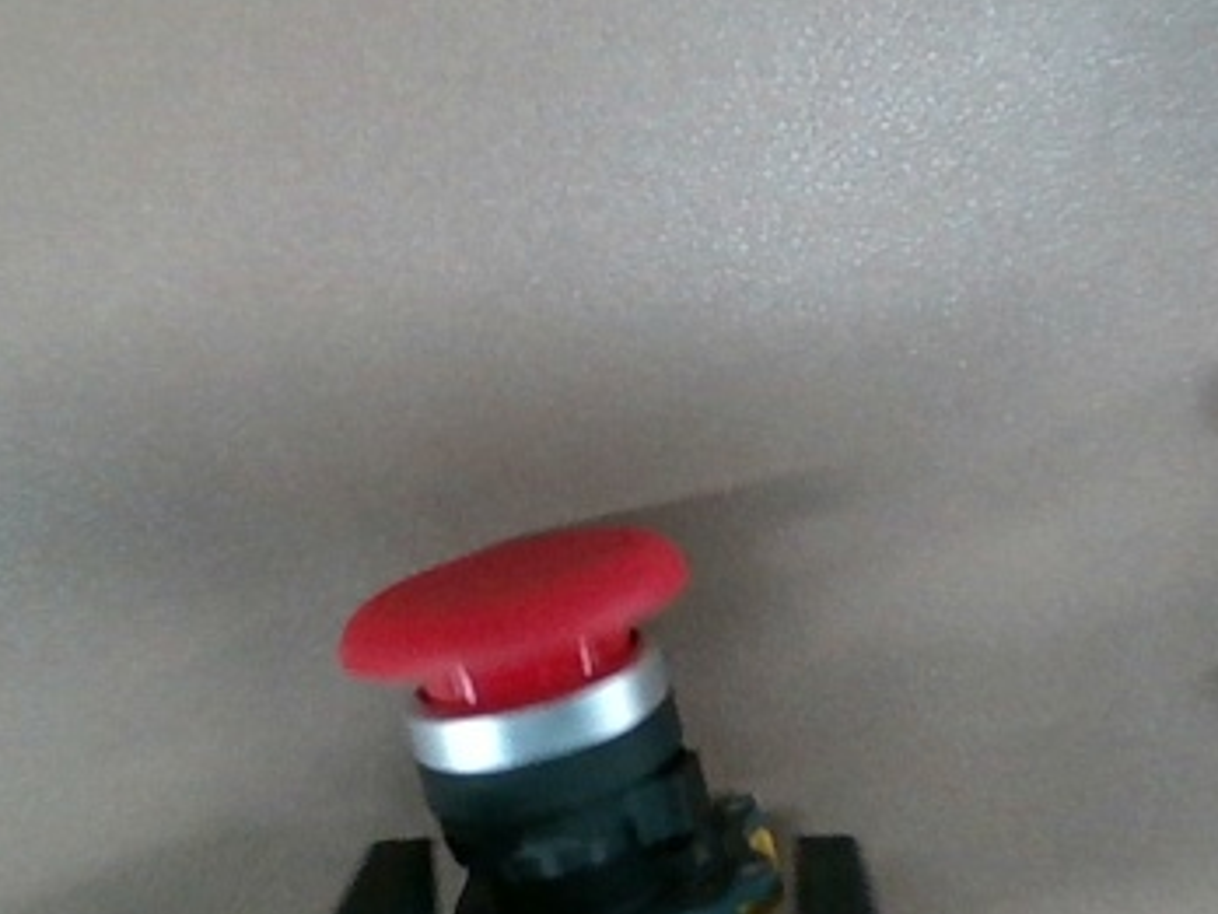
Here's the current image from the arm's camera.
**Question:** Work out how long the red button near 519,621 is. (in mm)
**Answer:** Around 37 millimetres long.

